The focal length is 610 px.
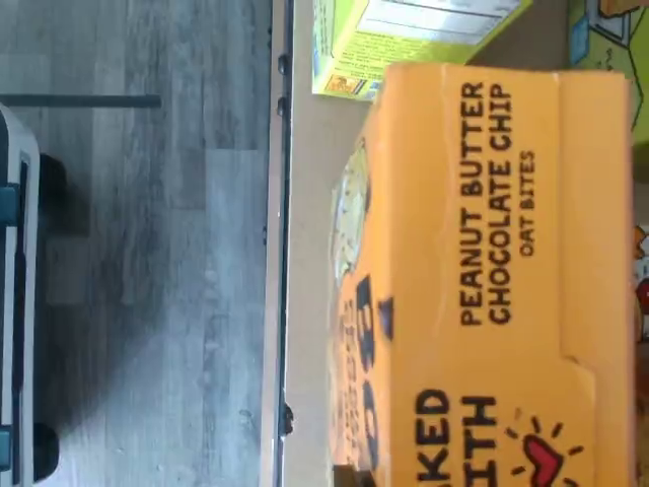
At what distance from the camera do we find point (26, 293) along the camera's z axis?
0.684 m

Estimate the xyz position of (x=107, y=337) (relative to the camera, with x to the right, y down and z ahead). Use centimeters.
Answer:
(-34.8, 12.8, 95.0)

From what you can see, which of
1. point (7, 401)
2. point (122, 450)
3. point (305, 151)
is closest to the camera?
point (305, 151)

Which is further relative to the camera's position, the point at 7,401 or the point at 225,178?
the point at 225,178

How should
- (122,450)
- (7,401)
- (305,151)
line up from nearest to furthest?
(305,151)
(7,401)
(122,450)

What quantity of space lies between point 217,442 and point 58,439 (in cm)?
22.8

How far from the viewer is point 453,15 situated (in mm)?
185

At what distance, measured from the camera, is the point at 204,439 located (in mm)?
955

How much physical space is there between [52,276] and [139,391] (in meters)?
0.221

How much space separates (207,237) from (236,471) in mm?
368

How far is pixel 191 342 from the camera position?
96.4 cm

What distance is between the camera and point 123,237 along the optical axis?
964 millimetres

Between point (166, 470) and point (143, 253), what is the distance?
33.6cm

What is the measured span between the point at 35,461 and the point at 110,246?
33.1 cm

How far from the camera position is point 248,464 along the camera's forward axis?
3.154 feet

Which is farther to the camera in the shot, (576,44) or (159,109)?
(159,109)

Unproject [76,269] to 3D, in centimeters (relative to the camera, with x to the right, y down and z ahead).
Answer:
(-39.7, 2.3, 95.2)

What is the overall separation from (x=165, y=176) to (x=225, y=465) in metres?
0.464

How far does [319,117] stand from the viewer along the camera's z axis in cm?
26.9

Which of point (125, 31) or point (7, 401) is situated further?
point (125, 31)

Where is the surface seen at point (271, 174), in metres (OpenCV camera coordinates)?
(-0.094, -0.122, 0.927)

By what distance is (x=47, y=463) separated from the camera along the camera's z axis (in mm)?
818

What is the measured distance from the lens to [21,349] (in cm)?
67.0
